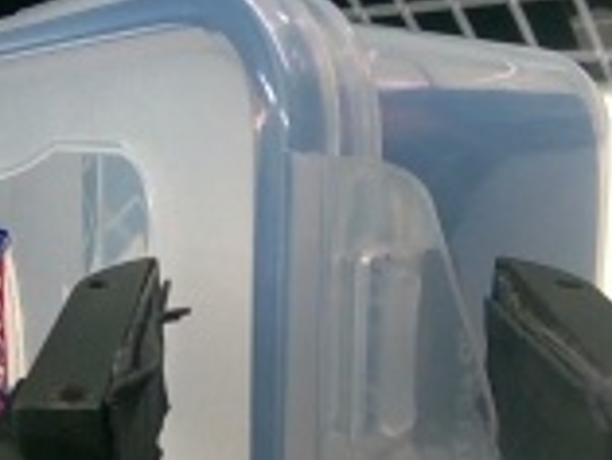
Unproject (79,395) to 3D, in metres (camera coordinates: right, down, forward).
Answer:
(-0.019, 0.014, 0.070)

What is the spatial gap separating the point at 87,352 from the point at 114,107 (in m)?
0.075

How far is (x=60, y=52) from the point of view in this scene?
0.163m

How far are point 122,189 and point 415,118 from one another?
59 millimetres

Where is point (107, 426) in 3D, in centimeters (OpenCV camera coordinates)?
(-1.7, 1.6, 6.9)

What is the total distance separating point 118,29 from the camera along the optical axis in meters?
0.134

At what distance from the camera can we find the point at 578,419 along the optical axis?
7.8cm

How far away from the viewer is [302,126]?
90 mm

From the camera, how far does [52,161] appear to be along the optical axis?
0.173 meters

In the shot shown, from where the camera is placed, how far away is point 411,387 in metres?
0.099

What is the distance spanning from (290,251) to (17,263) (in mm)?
121

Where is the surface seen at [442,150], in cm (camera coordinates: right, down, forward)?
(1.7, -1.0, 11.1)

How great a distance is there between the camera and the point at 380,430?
0.097 meters

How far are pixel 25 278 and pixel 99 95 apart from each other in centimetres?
5.9

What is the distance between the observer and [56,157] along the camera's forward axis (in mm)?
172

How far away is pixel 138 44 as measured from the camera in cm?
12.8

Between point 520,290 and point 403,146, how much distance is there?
0.022 m
